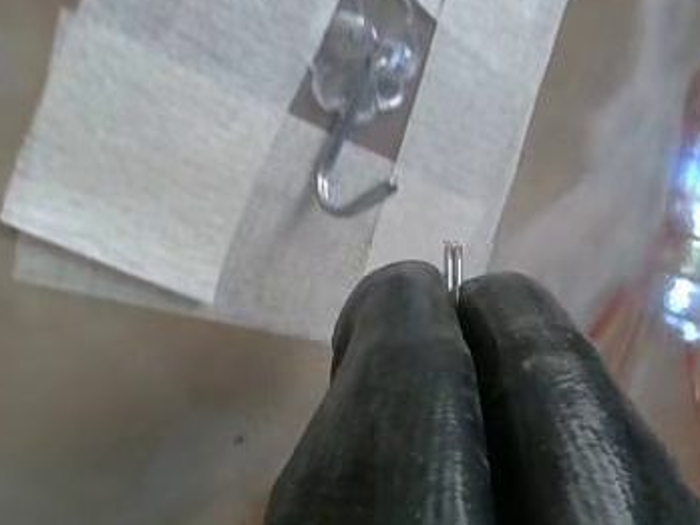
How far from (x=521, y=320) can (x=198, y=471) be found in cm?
8.3

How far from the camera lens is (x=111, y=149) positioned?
0.113 m

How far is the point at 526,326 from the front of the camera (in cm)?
7.9

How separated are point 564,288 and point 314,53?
106 millimetres

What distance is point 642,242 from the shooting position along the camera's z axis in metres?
0.230

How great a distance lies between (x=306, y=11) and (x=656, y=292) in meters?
0.165

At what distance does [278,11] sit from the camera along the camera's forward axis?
0.123 metres

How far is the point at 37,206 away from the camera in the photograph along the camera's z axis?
0.360 ft

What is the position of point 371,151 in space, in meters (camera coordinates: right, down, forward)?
(0.004, -0.020, 0.144)

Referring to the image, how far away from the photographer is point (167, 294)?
127mm

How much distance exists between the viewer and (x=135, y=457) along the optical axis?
0.439 ft

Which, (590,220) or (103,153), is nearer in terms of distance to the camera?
(103,153)

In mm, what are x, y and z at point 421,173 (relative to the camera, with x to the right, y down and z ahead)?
(14, -17, 155)

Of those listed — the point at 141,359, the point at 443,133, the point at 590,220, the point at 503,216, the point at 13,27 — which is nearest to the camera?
the point at 13,27

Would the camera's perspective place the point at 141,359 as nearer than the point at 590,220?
Yes

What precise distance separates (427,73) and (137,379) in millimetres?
74

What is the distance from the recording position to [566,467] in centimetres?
6.1

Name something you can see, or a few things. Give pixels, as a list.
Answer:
- thin metal ring (453, 258)
